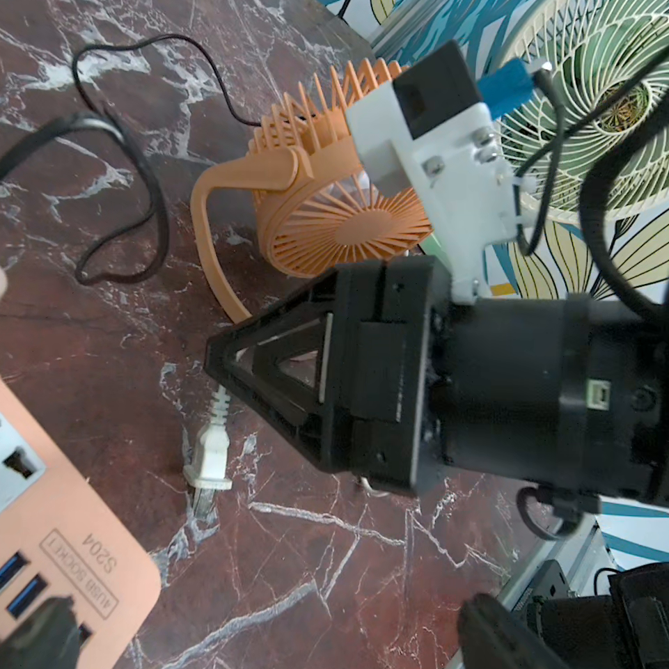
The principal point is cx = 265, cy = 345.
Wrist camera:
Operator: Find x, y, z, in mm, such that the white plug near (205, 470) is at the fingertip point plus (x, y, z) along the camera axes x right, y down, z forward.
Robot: [-28, 3, 123]
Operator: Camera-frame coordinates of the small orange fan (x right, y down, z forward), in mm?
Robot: [36, -72, 282]
